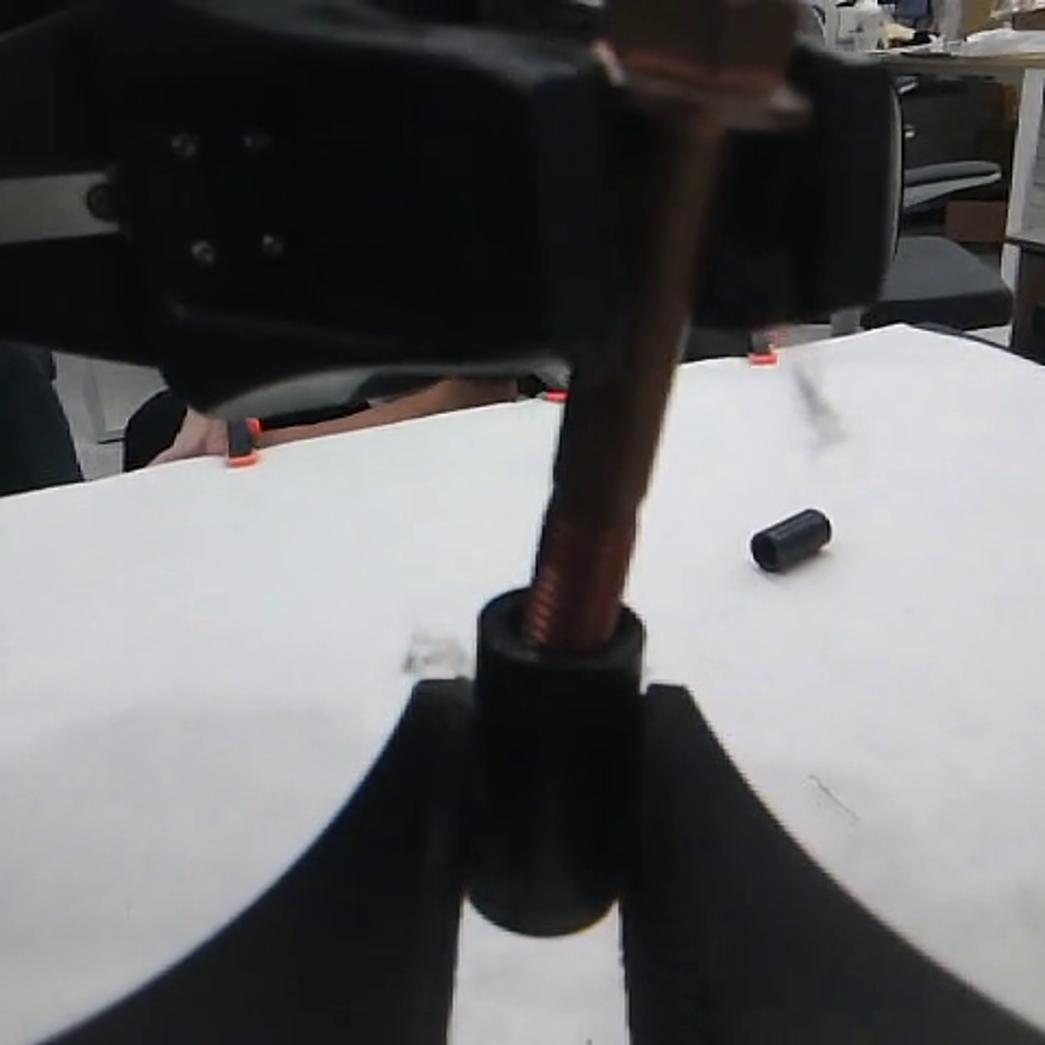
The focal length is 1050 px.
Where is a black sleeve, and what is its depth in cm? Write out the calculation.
Pixel: (554, 752)
Opposite edges: (537, 937), (563, 655)
Apparent size = sqrt((563 - 537)**2 + (937 - 655)**2) = 283 px
Actual size ~ 2.8 cm
Distance = focal length * actual size / apparent size = 1050 * 2.8 / 283 = 10.4 cm
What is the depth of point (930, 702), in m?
0.353
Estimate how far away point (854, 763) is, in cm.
32.7
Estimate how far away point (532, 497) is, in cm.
52.8
